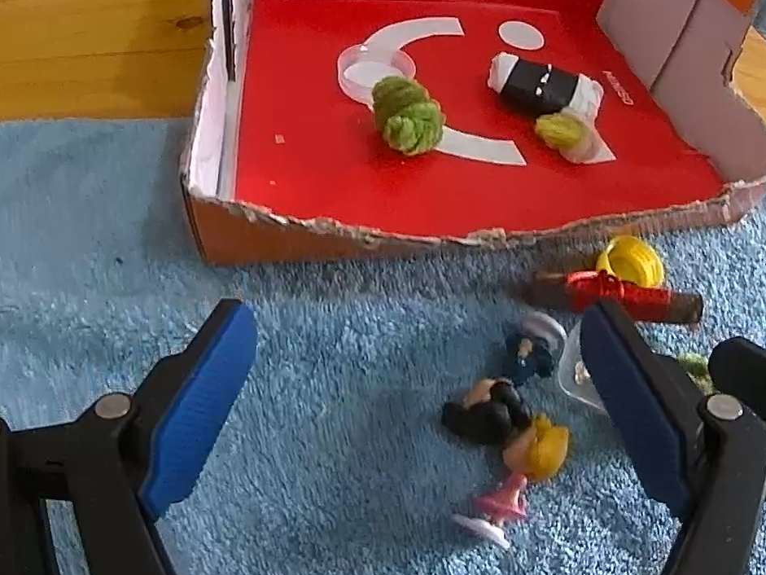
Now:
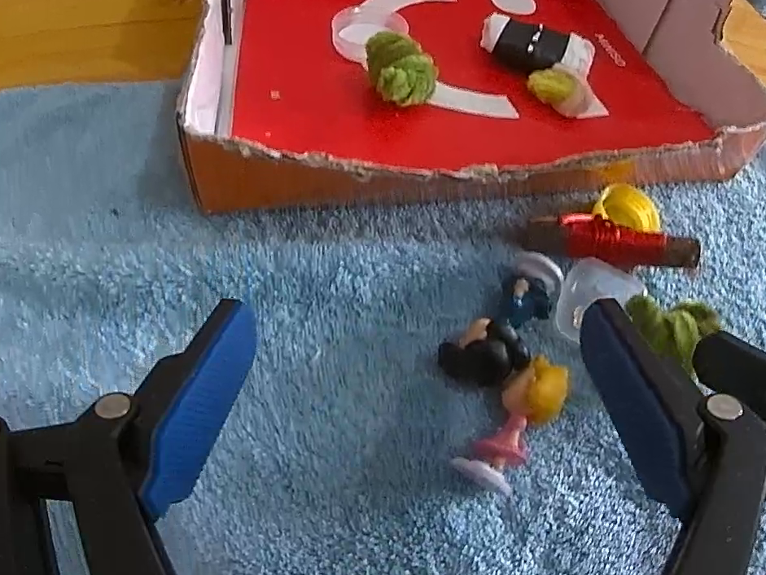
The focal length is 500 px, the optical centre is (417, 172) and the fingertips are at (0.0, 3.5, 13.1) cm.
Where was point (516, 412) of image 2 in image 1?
[516, 470]
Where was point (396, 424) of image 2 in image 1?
[399, 480]
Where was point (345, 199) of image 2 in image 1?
[351, 256]
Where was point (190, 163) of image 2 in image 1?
[194, 220]
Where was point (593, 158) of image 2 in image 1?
[600, 221]
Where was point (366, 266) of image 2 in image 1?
[372, 325]
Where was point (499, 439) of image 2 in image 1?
[499, 498]
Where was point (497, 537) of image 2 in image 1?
out of view
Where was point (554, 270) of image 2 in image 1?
[558, 330]
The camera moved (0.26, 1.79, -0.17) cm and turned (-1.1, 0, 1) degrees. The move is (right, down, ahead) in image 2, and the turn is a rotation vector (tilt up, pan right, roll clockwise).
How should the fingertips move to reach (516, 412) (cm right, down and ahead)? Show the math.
In image 1: (516, 470)
Lens distortion: too large to triangulate
Depth ≈ 14.3 cm
Right of the camera ≈ 3.1 cm
Down from the camera ≈ 7.6 cm
From the fingertips = (right, down, depth) − fingertips = (3.1, 7.6, 14.3) − (0.0, 3.5, 13.1) = (3.1, 4.1, 1.2) cm
Between the fingers? no
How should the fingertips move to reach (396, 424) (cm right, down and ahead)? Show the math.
In image 1: (399, 480)
Lens distortion: too large to triangulate
Depth ≈ 14.4 cm
Right of the camera ≈ -0.7 cm
Down from the camera ≈ 8.0 cm
From the fingertips = (right, down, depth) − fingertips = (-0.7, 8.0, 14.4) − (0.0, 3.5, 13.1) = (-0.7, 4.5, 1.3) cm
Between the fingers? no
